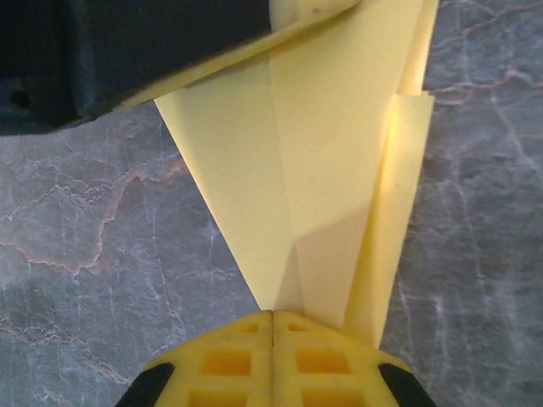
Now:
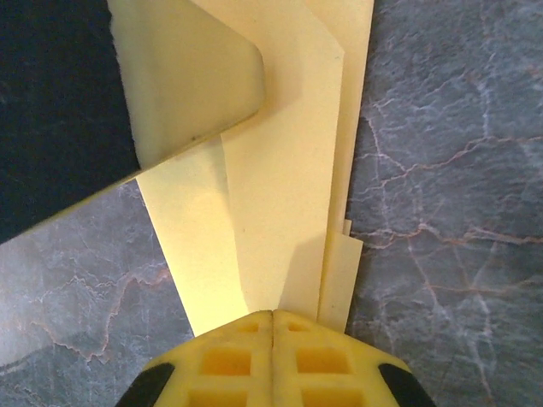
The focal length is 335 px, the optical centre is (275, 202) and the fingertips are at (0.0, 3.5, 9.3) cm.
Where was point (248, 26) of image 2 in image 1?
out of view
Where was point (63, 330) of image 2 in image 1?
[41, 246]
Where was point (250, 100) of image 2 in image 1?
out of view
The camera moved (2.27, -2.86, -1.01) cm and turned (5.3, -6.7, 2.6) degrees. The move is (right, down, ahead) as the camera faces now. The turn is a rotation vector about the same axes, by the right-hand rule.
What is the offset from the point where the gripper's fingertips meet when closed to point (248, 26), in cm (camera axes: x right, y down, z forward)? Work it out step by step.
Same point in image 1: out of view, so can't triangulate
Estimated depth ≈ 10.4 cm
Right of the camera = (x - centre x) × depth / focal length = (248 - 275) × 10.4 / 335 = -0.8 cm
Down from the camera = (y - centre y) × depth / focal length = (26 - 202) × 10.4 / 335 = -5.5 cm
From the fingertips = (right, down, depth) - fingertips = (-0.8, -5.5, 10.4) - (0.0, 3.5, 9.3) = (-0.8, -9.0, 1.1) cm
Is that point where the fingertips would close? no
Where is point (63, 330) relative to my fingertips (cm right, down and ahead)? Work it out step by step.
Same point in image 1: (41, 246)
Lens distortion: small
Corrected for the turn = (41, 246) rotated by (-5.3, 6.7, -2.6) degrees = (94, 283)
Disparity in y = 283 - 330 = -47 px
Pixels from centre = 283 - 202 = 81 px
Depth = (focal length × move down - pixels from centre × move ahead) / disparity = (335 × (-2.86) - 81 × (-1.01)) / (-47) = (-958.1 - (-81.81)) / (-47) = -876.29 / (-47) = 18.6 cm
Right of the camera ≈ -11.9 cm
Down from the camera ≈ 7.2 cm
From the fingertips = (right, down, depth) - fingertips = (-11.9, 7.2, 18.6) - (0.0, 3.5, 9.3) = (-11.9, 3.7, 9.3) cm
Is that point where the fingertips would close? no
